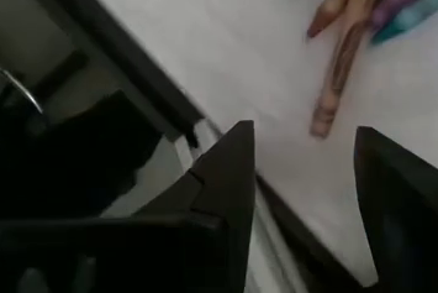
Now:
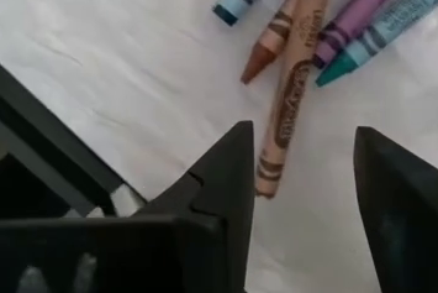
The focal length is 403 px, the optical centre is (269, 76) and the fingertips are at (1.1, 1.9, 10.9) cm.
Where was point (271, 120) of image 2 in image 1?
[328, 71]
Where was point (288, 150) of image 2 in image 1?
[341, 97]
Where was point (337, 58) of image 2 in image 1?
[391, 21]
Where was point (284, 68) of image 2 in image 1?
[342, 28]
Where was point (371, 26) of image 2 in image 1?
out of view
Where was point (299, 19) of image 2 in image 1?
out of view
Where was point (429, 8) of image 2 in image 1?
out of view
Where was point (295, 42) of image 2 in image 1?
[353, 6]
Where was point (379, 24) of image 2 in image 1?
out of view
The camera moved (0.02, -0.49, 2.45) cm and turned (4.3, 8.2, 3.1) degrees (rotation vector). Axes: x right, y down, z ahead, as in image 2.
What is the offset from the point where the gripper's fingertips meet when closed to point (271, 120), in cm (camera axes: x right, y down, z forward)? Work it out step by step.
Same point in image 1: (328, 71)
Lens distortion: small
With the camera's turn undone = (328, 71) rotated by (-4.3, -8.2, -3.1) degrees = (270, 100)
Parallax in y = 100 - 120 = -20 px
Pixels from centre = 100 - 76 = 24 px
Depth = (focal length * move down - pixels from centre * move ahead) / parallax = (403 * (-0.49) - 24 * 2.45) / (-20) = (-197.47 - 58.8) / (-20) = -256.27 / (-20) = 12.8 cm
Right of the camera = (x - centre x) * depth / focal length = (271 - 269) * 12.8 / 403 = 0.1 cm
Down from the camera = (y - centre y) * depth / focal length = (120 - 76) * 12.8 / 403 = 1.4 cm
Offset = (right, down, depth) - fingertips = (0.1, 1.4, 12.8) - (1.1, 1.9, 10.9) = (-1.0, -0.5, 1.9) cm
If I closed now, would that point be between the fingertips? no
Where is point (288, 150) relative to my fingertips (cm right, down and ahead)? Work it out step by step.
Same point in image 1: (341, 97)
Lens distortion: small
With the camera's turn undone = (341, 97) rotated by (-4.3, -8.2, -3.1) degrees = (285, 125)
Parallax in y = 125 - 150 = -25 px
Pixels from centre = 125 - 76 = 49 px
Depth = (focal length * move down - pixels from centre * move ahead) / parallax = (403 * (-0.49) - 49 * 2.45) / (-25) = (-197.47 - 120.05) / (-25) = -317.52 / (-25) = 12.7 cm
Right of the camera = (x - centre x) * depth / focal length = (288 - 269) * 12.7 / 403 = 0.6 cm
Down from the camera = (y - centre y) * depth / focal length = (150 - 76) * 12.7 / 403 = 2.3 cm
Offset = (right, down, depth) - fingertips = (0.6, 2.3, 12.7) - (1.1, 1.9, 10.9) = (-0.5, 0.4, 1.8) cm
If I closed now, would that point be between the fingertips? no
